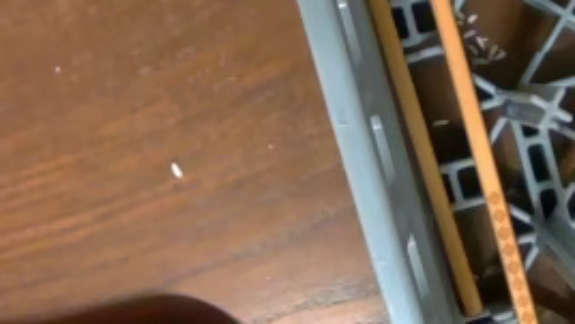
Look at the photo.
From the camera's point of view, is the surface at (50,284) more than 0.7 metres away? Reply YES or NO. NO
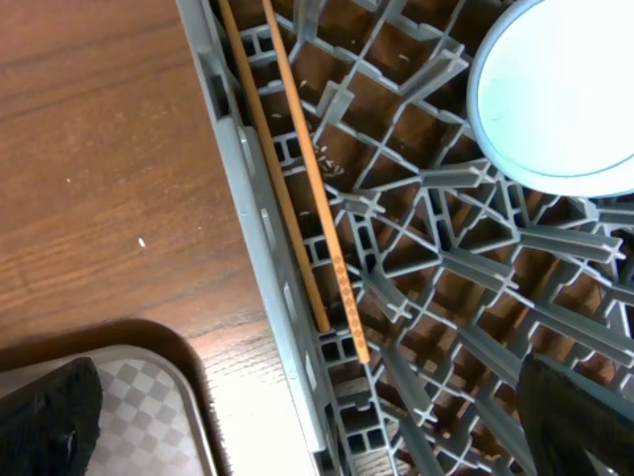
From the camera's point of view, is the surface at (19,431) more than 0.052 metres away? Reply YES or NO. YES
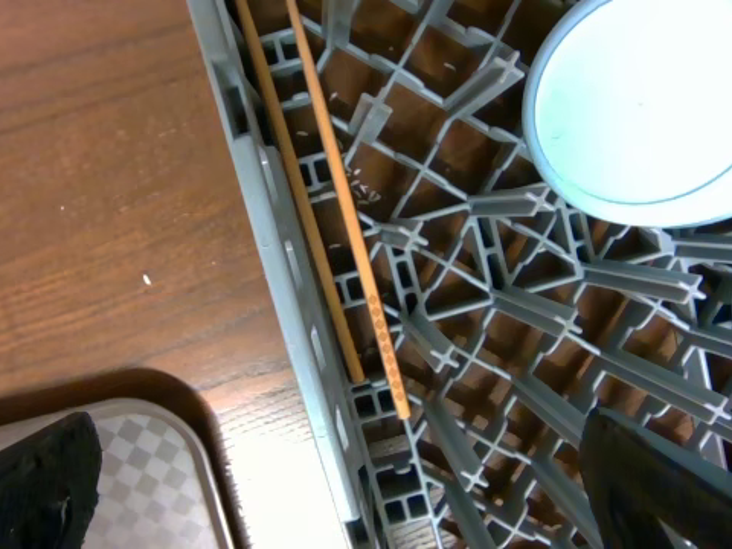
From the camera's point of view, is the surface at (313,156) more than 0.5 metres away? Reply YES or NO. NO
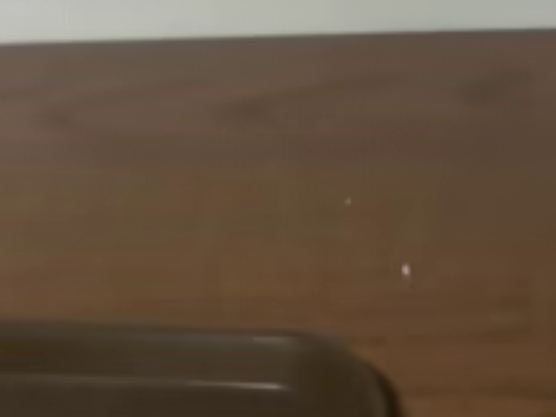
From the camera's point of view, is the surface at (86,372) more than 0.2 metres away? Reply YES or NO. YES
